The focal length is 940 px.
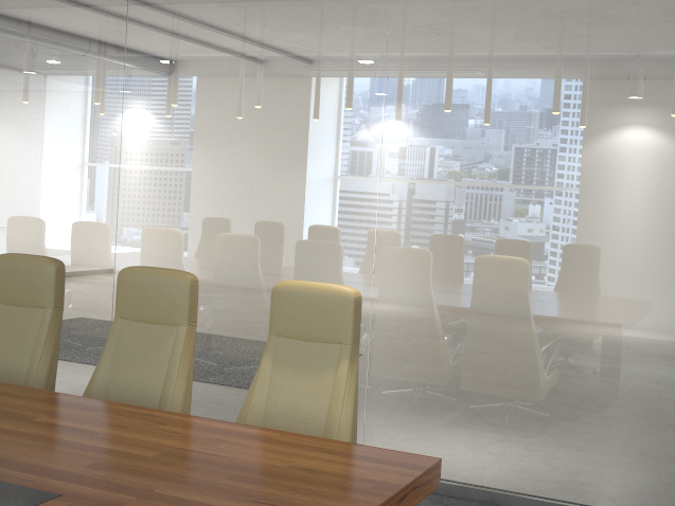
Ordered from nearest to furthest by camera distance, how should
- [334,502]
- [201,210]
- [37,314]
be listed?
1. [334,502]
2. [37,314]
3. [201,210]

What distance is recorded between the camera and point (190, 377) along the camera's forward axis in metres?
4.41

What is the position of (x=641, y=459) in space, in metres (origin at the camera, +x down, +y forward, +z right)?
(1.17, 5.29, 1.72)

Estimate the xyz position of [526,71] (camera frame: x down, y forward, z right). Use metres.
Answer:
(-1.07, 5.49, 1.11)

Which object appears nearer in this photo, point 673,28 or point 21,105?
point 673,28

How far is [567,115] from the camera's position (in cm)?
540

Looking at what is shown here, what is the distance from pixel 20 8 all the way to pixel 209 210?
223cm

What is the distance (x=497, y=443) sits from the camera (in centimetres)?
564

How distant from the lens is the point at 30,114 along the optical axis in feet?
23.1

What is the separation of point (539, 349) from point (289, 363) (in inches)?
74.6

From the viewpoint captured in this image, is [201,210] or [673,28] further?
[201,210]

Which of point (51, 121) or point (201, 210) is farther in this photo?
point (51, 121)

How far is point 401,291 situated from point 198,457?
112 inches

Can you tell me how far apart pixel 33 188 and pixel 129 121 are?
99cm

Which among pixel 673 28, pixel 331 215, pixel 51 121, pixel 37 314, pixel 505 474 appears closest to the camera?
pixel 37 314

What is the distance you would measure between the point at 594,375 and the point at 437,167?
5.07 feet

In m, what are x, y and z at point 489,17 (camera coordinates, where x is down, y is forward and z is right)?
(-1.41, 5.57, 0.91)

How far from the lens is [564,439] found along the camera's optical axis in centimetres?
547

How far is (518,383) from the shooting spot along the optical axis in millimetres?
5574

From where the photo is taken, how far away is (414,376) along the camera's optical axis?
5848 mm

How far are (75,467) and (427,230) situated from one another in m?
3.19

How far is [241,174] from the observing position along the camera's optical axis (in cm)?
632

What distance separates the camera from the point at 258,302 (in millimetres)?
6293
